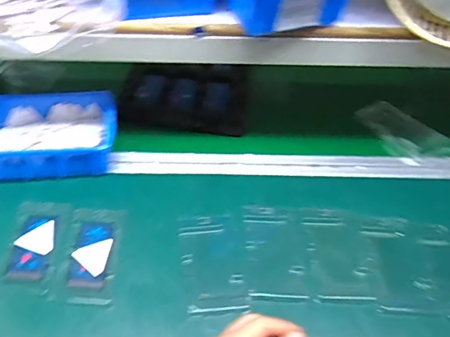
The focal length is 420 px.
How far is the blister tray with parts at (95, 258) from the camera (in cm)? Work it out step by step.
Endpoints: (102, 209), (87, 305)
Actual span ≈ 12.3 cm
Span in pixels = √((102 - 87)² + (305 - 209)²) = 97 px
Distance from the camera = focal length × actual span / span in pixels = 420 × 12.3 / 97 = 53.3 cm
